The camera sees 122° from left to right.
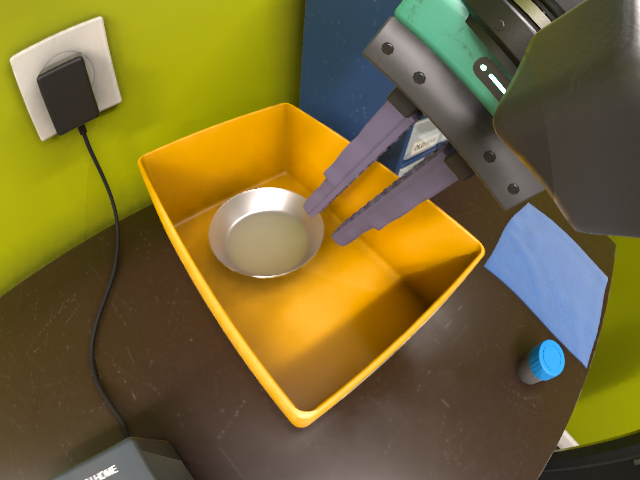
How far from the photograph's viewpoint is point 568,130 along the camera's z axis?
0.068ft

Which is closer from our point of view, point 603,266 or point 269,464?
point 269,464

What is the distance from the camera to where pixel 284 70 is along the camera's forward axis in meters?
0.310

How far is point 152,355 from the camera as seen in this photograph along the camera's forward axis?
195mm

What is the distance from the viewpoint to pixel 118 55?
181mm

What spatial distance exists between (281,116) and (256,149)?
41 mm

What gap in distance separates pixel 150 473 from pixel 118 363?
0.373 feet

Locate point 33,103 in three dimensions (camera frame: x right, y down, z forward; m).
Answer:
(-0.231, -0.110, 0.144)

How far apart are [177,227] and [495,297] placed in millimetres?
318

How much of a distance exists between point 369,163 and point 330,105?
0.183 m

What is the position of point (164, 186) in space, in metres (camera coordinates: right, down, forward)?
(-0.136, -0.047, 0.236)

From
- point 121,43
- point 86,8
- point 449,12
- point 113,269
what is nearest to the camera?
point 449,12

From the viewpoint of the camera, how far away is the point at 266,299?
23.4 cm

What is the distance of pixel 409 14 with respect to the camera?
0.244 ft

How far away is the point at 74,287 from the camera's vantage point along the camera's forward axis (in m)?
0.219

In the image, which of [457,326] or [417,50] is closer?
[417,50]

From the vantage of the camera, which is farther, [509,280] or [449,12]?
[509,280]

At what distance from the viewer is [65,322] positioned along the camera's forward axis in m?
0.196

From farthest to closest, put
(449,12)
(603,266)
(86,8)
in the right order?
(603,266) → (86,8) → (449,12)

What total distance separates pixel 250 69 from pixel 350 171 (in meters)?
0.220

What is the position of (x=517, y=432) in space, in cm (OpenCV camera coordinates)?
(16.1, 15.7, 17.2)

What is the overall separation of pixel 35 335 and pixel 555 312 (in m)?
0.521

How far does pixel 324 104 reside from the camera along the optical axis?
296mm
